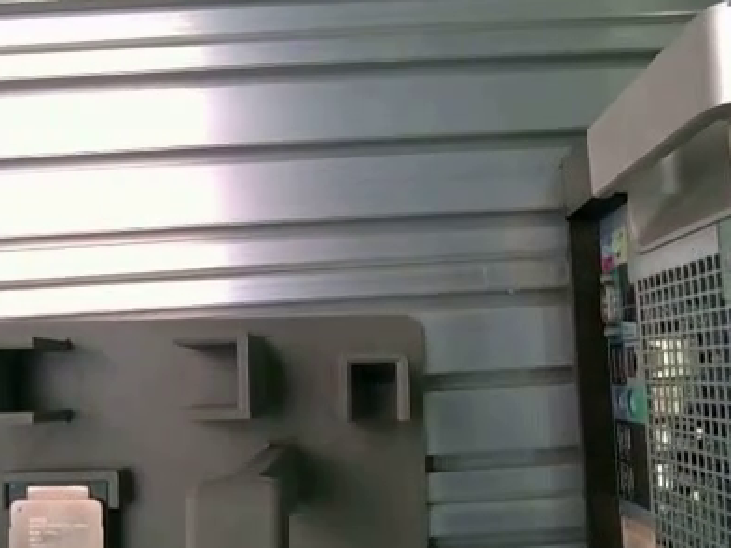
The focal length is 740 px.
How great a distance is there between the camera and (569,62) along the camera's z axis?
0.383 metres

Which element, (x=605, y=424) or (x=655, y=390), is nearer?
(x=655, y=390)

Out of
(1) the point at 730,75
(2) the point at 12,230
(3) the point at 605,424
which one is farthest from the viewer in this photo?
(2) the point at 12,230

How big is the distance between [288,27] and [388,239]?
119 millimetres

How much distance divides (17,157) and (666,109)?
0.303 metres

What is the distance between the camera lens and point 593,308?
34.8 centimetres

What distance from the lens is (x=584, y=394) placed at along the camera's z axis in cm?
34.4

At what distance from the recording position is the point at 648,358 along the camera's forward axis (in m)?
0.302

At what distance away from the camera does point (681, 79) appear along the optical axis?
230 mm

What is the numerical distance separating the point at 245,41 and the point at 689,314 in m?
0.251

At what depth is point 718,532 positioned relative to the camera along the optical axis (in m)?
0.241

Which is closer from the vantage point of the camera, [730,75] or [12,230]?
[730,75]

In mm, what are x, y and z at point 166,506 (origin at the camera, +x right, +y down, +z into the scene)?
(-95, 112, 347)

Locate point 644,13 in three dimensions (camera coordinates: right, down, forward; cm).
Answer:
(14.2, -13.1, 38.6)

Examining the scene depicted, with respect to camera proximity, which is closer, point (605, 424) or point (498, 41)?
point (605, 424)

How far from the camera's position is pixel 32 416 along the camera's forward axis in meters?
0.315

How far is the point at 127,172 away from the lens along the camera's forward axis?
1.234ft

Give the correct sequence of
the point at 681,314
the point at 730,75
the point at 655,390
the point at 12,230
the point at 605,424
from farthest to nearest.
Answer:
the point at 12,230, the point at 605,424, the point at 655,390, the point at 681,314, the point at 730,75

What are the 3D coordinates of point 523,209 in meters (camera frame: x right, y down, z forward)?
(0.079, -0.031, 0.374)

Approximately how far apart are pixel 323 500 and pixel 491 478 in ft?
0.273

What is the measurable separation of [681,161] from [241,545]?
0.199 metres

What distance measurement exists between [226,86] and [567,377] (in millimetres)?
224

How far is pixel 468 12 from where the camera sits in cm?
38.6
